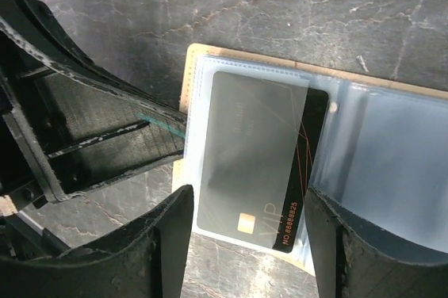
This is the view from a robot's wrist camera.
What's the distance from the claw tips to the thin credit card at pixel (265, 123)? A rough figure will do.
roughly 3 cm
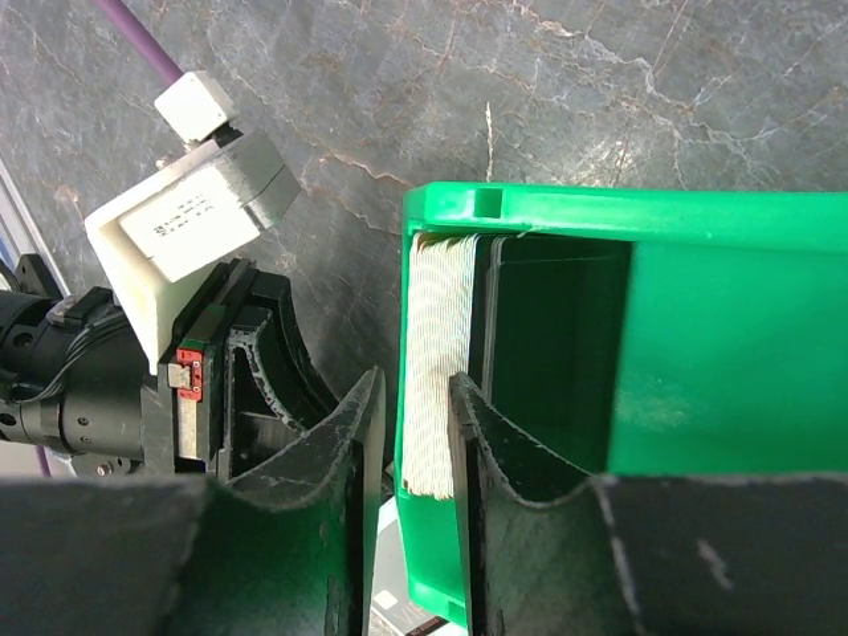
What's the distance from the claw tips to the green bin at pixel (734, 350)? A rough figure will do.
roughly 10 cm
